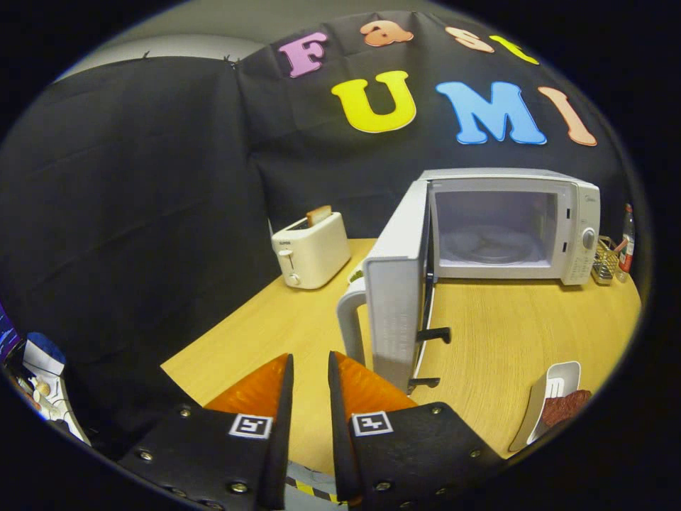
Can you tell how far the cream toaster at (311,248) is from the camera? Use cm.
54.8 cm
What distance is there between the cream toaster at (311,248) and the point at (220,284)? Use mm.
513 mm
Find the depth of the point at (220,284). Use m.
0.824 m
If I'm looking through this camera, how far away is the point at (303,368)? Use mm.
340 mm
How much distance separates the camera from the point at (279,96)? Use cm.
76.3 cm
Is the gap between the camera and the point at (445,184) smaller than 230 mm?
no
